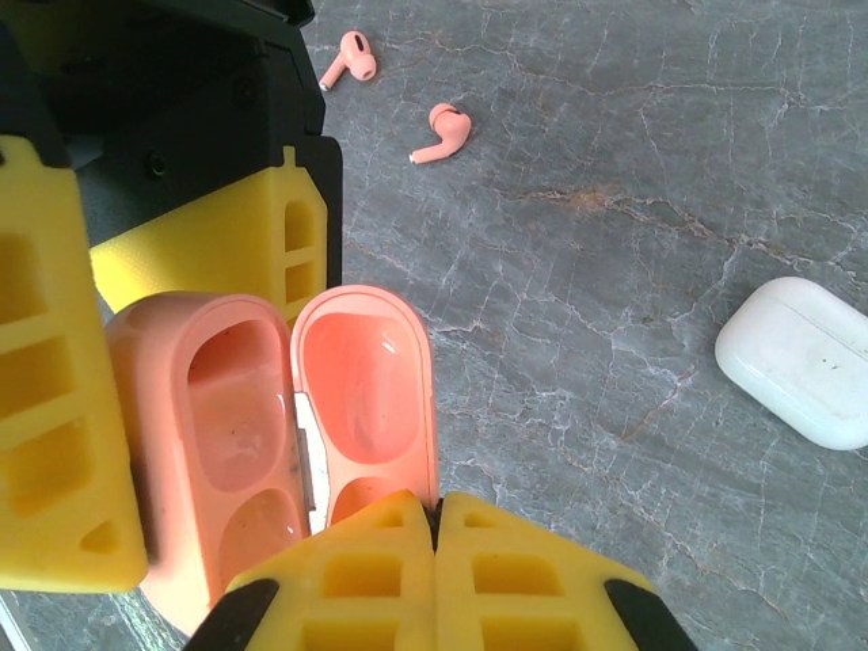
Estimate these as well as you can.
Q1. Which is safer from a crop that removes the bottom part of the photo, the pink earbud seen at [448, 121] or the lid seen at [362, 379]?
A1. the pink earbud

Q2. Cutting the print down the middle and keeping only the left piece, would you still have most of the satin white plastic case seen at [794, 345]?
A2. no

